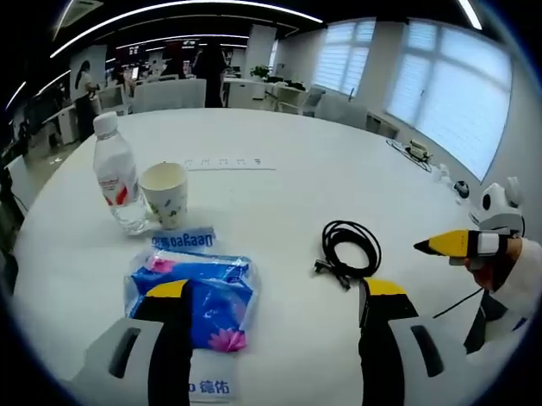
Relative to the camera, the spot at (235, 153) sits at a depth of 45.6 centimeters.
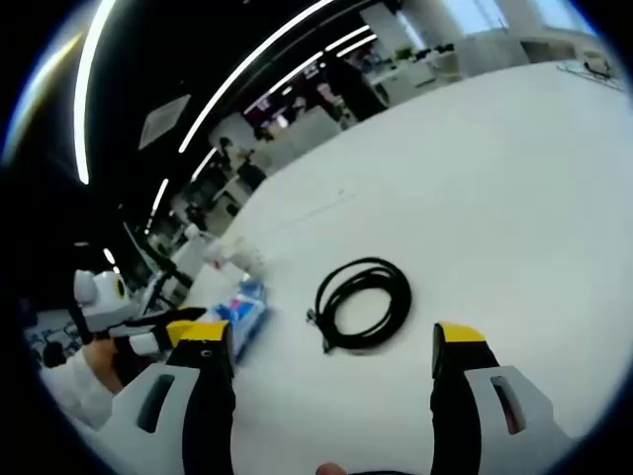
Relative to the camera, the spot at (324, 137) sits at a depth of 106.0 centimeters.
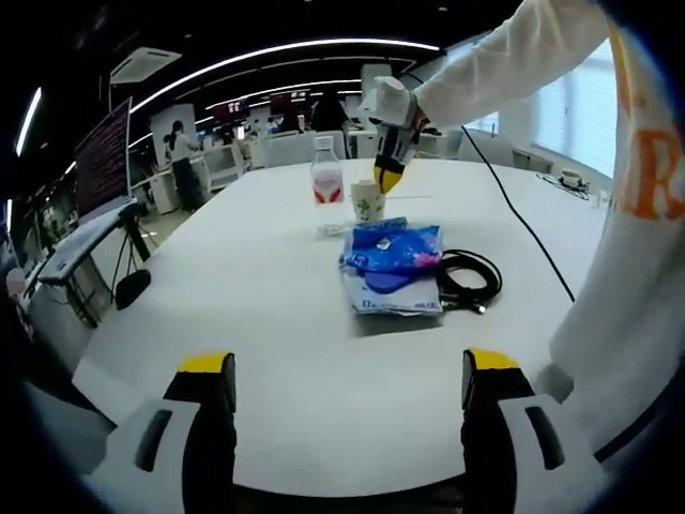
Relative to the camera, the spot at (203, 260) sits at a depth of 37.5 centimeters.
